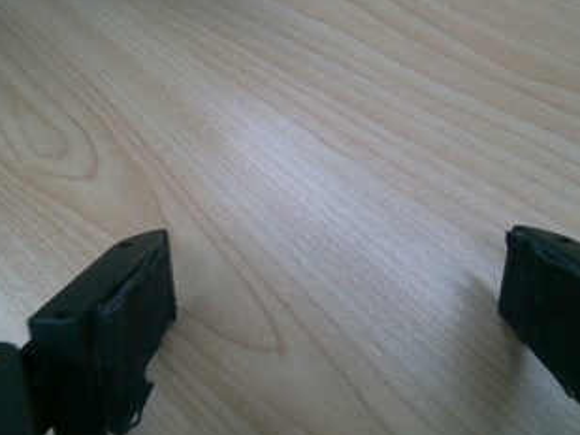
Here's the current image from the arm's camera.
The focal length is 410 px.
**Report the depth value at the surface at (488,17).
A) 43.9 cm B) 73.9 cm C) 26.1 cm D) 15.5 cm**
D

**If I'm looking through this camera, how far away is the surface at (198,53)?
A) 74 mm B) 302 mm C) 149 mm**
C

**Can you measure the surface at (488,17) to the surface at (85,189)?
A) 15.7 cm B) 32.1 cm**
A

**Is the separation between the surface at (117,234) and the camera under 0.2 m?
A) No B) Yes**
B

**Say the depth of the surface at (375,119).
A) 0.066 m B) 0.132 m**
B

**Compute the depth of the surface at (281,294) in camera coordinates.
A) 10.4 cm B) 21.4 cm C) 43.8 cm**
A

